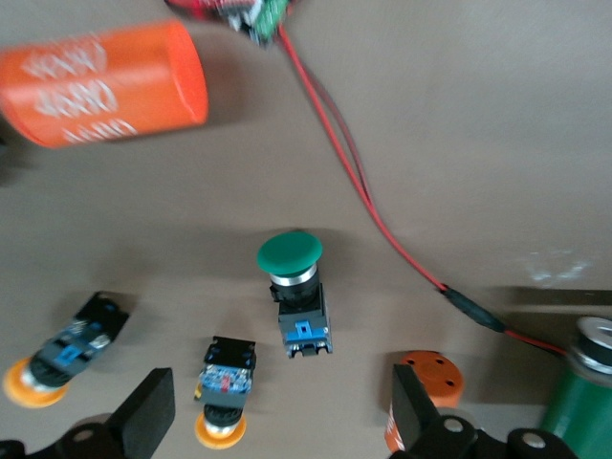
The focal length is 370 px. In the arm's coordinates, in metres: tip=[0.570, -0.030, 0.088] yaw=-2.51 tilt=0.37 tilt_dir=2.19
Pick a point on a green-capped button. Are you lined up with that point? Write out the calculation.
Green-capped button: pixel (291, 286)
Spot straight below the gripper: (291, 293)
Error right in the picture ~ 0.000 m
Error up in the picture ~ 0.005 m
Picture right, in the arm's axes = (cos(yaw), sin(yaw)) = (cos(-2.51), sin(-2.51)) = (-0.807, -0.590)
Picture up, in the arm's axes = (-sin(yaw), cos(yaw)) = (0.590, -0.807)
Move = error right * picture right + error up * picture up = 0.000 * (-0.807, -0.590) + 0.005 * (0.590, -0.807) = (0.003, -0.004) m
Goal = tip + move = (0.570, -0.030) + (0.003, -0.004) = (0.573, -0.034) m
Distance to move = sqrt(0.003**2 + (-0.004)**2) = 0.005 m
Lined up (within 0.02 m)? 0.005 < 0.02, so yes
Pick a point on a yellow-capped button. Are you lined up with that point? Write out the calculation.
Yellow-capped button: pixel (225, 391)
Spot straight below the gripper: (291, 293)
Error right in the picture ~ -0.052 m
Error up in the picture ~ -0.087 m
Picture right, in the arm's axes = (cos(yaw), sin(yaw)) = (cos(-2.51), sin(-2.51)) = (-0.807, -0.590)
Picture up, in the arm's axes = (-sin(yaw), cos(yaw)) = (0.590, -0.807)
Move = error right * picture right + error up * picture up = -0.052 * (-0.807, -0.590) + (-0.087) * (0.590, -0.807) = (-0.009, 0.101) m
Goal = tip + move = (0.570, -0.030) + (-0.009, 0.101) = (0.561, 0.071) m
Distance to move = sqrt((-0.009)**2 + 0.101**2) = 0.101 m
Lined up (within 0.02 m)? 0.101 >= 0.02, so no
